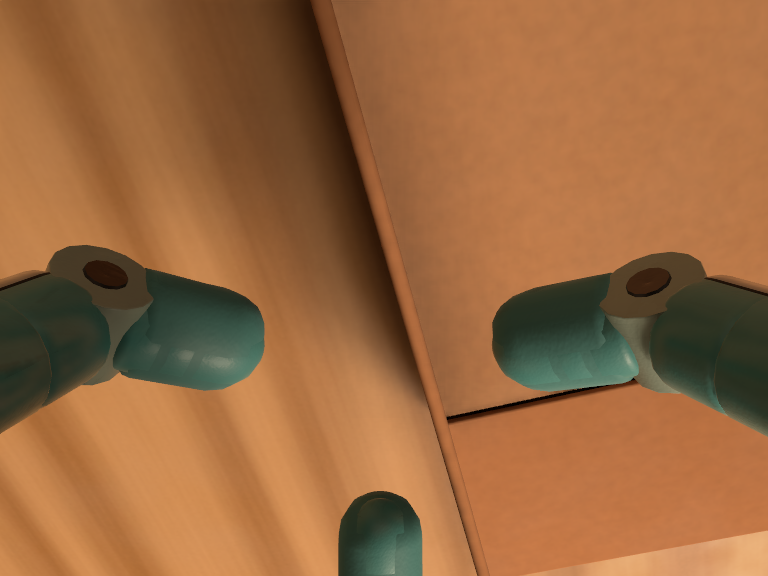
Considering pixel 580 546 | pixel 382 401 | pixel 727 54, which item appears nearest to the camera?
pixel 727 54

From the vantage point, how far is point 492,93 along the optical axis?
0.648 feet

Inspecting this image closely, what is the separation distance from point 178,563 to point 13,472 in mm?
85

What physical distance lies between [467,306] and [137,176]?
0.406 ft

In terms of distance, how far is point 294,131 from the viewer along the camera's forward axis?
205mm

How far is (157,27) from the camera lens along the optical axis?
0.19 m

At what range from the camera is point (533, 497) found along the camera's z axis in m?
0.28

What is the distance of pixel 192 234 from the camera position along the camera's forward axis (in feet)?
0.73

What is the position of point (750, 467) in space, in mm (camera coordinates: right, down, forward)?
(156, 76, 268)

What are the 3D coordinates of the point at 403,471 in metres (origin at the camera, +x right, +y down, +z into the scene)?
(0.008, 0.080, 0.275)

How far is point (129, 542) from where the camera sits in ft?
0.96

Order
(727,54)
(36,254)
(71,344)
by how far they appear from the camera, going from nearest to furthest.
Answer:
(71,344), (727,54), (36,254)

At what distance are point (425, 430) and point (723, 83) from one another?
166 millimetres

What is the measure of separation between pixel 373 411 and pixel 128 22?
165 mm

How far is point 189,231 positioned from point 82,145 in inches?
1.70

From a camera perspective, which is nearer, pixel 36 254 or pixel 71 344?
pixel 71 344

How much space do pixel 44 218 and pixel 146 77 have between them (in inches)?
2.51

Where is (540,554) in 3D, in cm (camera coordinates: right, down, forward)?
(7.2, 12.3, 29.1)

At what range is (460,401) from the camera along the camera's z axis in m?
0.25

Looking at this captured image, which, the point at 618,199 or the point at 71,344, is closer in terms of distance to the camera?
the point at 71,344

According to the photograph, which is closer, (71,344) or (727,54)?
(71,344)

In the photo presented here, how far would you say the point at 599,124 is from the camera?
0.664ft

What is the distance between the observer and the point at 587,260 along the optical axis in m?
0.23
